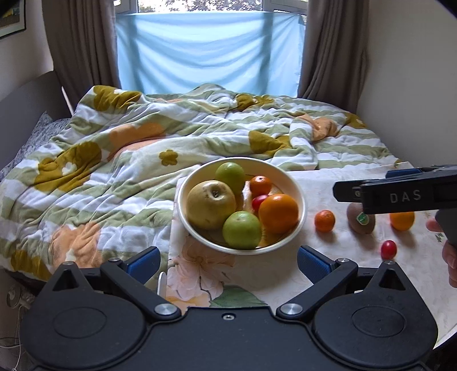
what's the real distance the green sticker at (360, 219) to the red cherry tomato at (254, 206) Answer: About 174 mm
Is the breadth of the cream oval bowl at (253, 166) smaller than 79 mm? Reply YES or NO. Answer: NO
Give me the depth of the cream oval bowl at (253, 166). Answer: About 380 mm
At what distance from the camera does the green sticker at (360, 219) appear? Answer: About 290 mm
At what distance from the camera does the red cherry tomato at (254, 206) appear? Answer: About 318 mm
